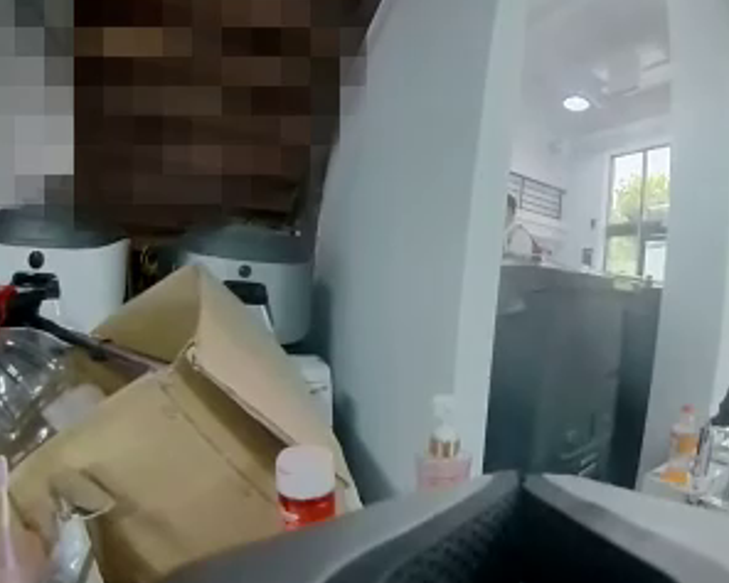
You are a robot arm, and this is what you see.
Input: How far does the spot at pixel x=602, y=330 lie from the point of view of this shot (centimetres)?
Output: 98.7 centimetres.
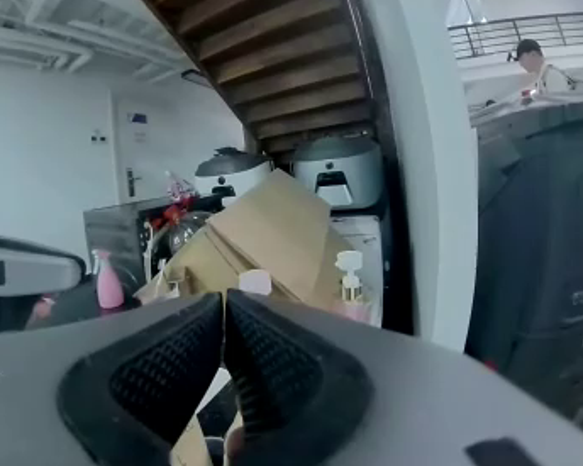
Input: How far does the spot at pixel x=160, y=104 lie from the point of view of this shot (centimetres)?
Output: 272.5 centimetres.
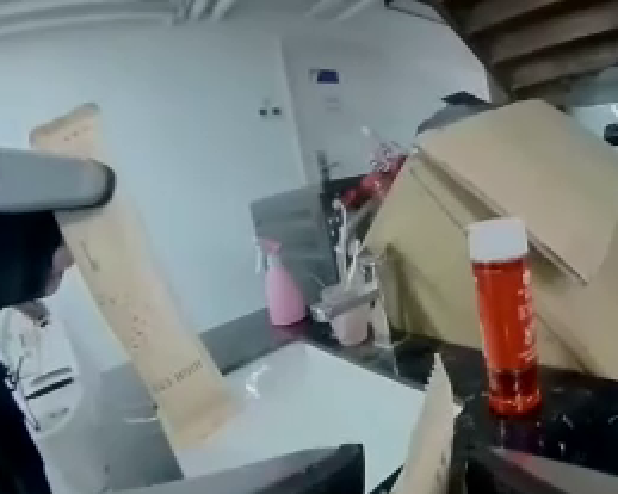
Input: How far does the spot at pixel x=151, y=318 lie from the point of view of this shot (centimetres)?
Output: 21.6 centimetres.
